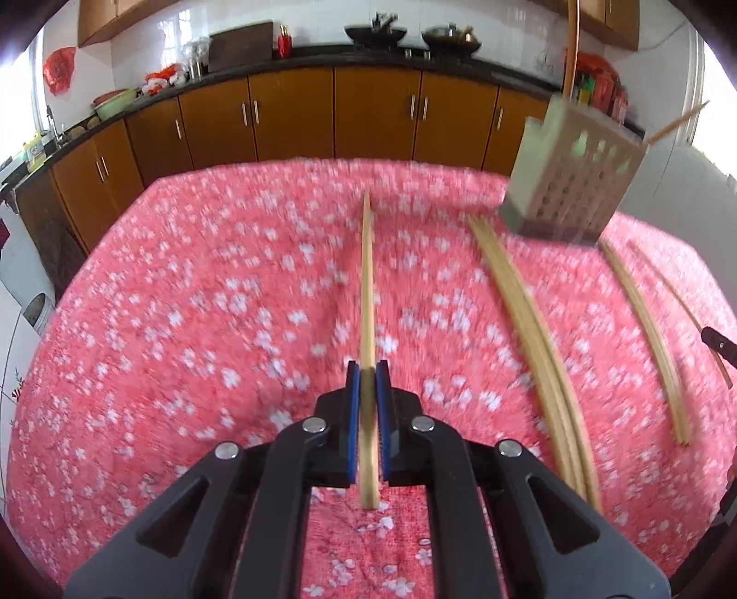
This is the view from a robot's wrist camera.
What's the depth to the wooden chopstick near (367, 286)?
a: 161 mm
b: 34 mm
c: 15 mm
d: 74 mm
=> a
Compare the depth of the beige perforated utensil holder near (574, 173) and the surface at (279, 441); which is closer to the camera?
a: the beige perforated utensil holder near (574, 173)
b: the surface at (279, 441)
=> b
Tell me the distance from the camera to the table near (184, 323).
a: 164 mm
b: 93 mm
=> a
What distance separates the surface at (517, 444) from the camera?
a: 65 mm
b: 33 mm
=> a
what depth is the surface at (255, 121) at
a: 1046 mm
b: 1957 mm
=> a
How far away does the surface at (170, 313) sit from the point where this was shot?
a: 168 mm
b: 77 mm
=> a
